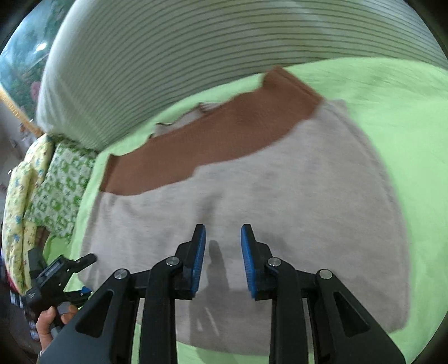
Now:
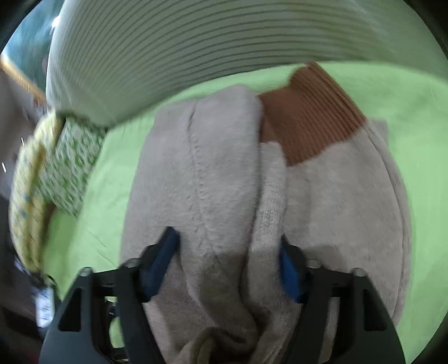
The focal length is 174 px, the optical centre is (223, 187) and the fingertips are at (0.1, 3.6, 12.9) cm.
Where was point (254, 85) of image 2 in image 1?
[235, 92]
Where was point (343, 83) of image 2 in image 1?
[305, 79]
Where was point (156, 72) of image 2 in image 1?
[149, 89]
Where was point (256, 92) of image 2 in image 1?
[237, 98]
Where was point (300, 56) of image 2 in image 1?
[270, 65]
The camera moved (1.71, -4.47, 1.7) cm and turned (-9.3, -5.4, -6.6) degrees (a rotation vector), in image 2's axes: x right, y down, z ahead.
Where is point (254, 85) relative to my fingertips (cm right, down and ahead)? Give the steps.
Match in image 1: (235, 92)
Lens distortion: large, but it has little effect on this depth
Corrected for the turn = (235, 92) rotated by (9.3, 5.4, 6.6) degrees = (268, 53)
Parallax in y = 53 - 85 = -32 px
Pixels from centre = 53 - 187 = -134 px
Depth = (focal length * move down - pixels from centre * move ahead) / parallax = (174 * (-4.47) - (-134) * 1.7) / (-32) = (-777.78 - (-227.8)) / (-32) = -549.98 / (-32) = 17.2 cm
Right of the camera ≈ 3.6 cm
Down from the camera ≈ -11.6 cm
Offset = (right, down, depth) - fingertips = (3.6, -11.6, 17.2) - (0.1, 3.6, 12.9) = (3.5, -15.2, 4.3) cm
Between the fingers? no
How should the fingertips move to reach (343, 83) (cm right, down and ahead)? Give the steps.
Match in image 1: (305, 79)
Lens distortion: large, but it has little effect on this depth
Corrected for the turn = (305, 79) rotated by (9.3, 5.4, 6.6) degrees = (355, 41)
Parallax in y = 41 - 83 = -42 px
Pixels from centre = 41 - 187 = -146 px
Depth = (focal length * move down - pixels from centre * move ahead) / parallax = (174 * (-4.47) - (-146) * 1.7) / (-42) = (-777.78 - (-248.2)) / (-42) = -529.58 / (-42) = 12.6 cm
Right of the camera ≈ 12.7 cm
Down from the camera ≈ -11.0 cm
Offset = (right, down, depth) - fingertips = (12.7, -11.0, 12.6) - (0.1, 3.6, 12.9) = (12.6, -14.6, -0.3) cm
Between the fingers? no
